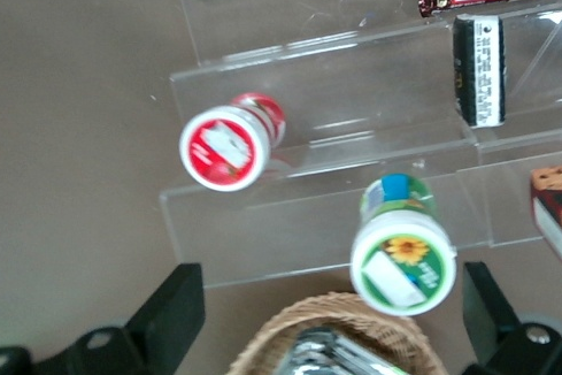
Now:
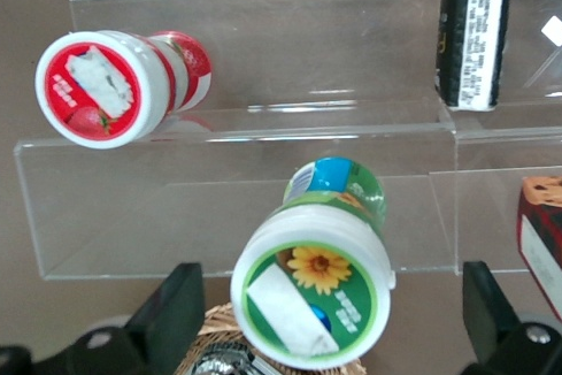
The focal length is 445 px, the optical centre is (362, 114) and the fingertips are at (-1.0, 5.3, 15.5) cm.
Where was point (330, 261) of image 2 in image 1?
[413, 244]
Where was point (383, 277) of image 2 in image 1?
[448, 250]
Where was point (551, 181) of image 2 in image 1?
[550, 171]
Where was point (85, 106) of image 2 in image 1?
[218, 163]
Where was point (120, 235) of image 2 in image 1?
[239, 250]
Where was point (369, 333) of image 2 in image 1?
[443, 286]
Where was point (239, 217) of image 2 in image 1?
[327, 225]
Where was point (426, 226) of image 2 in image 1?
[465, 214]
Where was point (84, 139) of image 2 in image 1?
[218, 186]
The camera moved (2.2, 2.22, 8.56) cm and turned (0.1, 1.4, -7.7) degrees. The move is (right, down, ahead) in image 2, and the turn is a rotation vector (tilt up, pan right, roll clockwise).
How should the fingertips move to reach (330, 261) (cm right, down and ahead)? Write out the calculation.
Match in image 1: (413, 244)
Lens distortion: small
Without the rotation = (413, 244) rotated by (-0.1, -1.4, 7.7) degrees = (384, 250)
Shift in x = 384 - 330 = 54 px
Pixels from centre = 384 - 362 = 22 px
Depth = (focal length · move right - pixels from centre · move ahead) / shift = (445 · 2.2 - 22 · 8.56) / 54 = (979 - 188.32) / 54 = 790.68 / 54 = 14.6 cm
Right of the camera = (x - centre x) · depth / focal length = (330 - 362) · 14.6 / 445 = -1.0 cm
Down from the camera = (y - centre y) · depth / focal length = (261 - 114) · 14.6 / 445 = 4.8 cm
Offset = (right, down, depth) - fingertips = (-1.0, 4.8, 14.6) - (-1.0, 5.3, 15.5) = (0.0, -0.5, -0.9) cm
Would closing now pinch that exact spot? yes
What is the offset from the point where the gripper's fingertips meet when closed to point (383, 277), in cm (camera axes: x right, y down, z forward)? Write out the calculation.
Match in image 1: (448, 250)
Lens distortion: small
Without the rotation = (448, 250) rotated by (-0.1, -1.4, 7.7) degrees = (418, 260)
Shift in x = 418 - 383 = 35 px
Pixels from centre = 418 - 362 = 56 px
Depth = (focal length · move right - pixels from centre · move ahead) / shift = (445 · 2.2 - 56 · 8.56) / 35 = (979 - 479.36) / 35 = 499.64 / 35 = 14.3 cm
Right of the camera = (x - centre x) · depth / focal length = (383 - 362) · 14.3 / 445 = 0.7 cm
Down from the camera = (y - centre y) · depth / focal length = (277 - 114) · 14.3 / 445 = 5.2 cm
Offset = (right, down, depth) - fingertips = (0.7, 5.2, 14.3) - (-1.0, 5.3, 15.5) = (1.7, -0.1, -1.2) cm
Would closing now pinch that exact spot? yes
